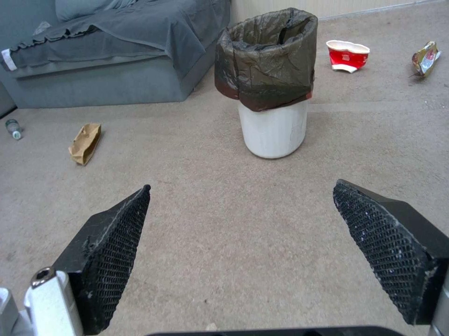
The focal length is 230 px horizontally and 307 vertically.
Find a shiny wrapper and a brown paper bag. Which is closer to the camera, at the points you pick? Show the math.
Shiny wrapper: at (425, 58), depth ≈ 80.1 cm
Brown paper bag: at (85, 143), depth ≈ 100.2 cm
Compare the depths: 80.1 < 100.2
Closer: shiny wrapper
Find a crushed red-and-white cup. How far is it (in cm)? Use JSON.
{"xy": [347, 56], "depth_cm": 93.9}
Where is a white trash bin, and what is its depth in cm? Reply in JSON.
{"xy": [273, 130], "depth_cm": 66.1}
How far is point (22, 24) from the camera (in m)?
1.429
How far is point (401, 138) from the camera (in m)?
0.644
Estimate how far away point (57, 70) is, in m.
1.275
